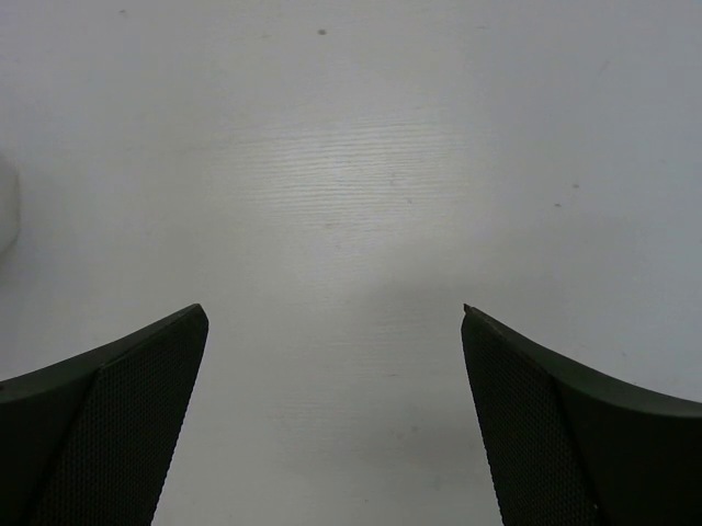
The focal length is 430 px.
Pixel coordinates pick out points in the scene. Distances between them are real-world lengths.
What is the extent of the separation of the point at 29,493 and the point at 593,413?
9.4 centimetres

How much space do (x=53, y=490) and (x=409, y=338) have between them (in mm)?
332

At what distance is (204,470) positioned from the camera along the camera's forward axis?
417 mm

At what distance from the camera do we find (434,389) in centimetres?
38.7

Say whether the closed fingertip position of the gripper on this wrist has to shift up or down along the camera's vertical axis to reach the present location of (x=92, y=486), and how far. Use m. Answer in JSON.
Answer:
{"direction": "down", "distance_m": 0.028}

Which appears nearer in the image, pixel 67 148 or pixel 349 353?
pixel 349 353

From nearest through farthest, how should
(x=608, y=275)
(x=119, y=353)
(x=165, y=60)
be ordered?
(x=119, y=353)
(x=608, y=275)
(x=165, y=60)

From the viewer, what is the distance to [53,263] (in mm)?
438

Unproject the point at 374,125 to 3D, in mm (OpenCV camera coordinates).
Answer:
(21, -133, 395)

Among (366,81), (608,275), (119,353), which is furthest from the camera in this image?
(366,81)

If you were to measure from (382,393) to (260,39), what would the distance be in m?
0.354

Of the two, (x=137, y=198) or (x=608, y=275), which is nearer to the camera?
(x=608, y=275)

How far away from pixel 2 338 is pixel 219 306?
0.801 feet

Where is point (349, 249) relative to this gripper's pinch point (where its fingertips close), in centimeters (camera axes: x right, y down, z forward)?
(0.4, -3.5, 24.8)

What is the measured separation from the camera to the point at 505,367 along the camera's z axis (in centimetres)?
10.9

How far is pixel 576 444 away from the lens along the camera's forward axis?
0.242ft

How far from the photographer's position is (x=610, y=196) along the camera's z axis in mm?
367

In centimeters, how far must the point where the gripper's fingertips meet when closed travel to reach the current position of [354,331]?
25.1

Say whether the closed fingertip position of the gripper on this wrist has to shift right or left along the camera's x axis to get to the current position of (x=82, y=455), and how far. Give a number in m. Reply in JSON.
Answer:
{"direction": "left", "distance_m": 0.046}

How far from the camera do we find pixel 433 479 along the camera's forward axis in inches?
15.24

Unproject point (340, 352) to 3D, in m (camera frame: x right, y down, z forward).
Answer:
(-0.010, 0.077, 0.398)

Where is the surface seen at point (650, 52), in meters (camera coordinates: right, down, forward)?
(0.256, -0.186, 0.363)

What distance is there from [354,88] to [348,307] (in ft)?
0.667

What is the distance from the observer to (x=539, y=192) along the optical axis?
375mm

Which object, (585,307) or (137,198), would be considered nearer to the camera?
(585,307)

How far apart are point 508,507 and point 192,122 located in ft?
1.377

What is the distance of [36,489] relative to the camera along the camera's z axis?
0.072 metres
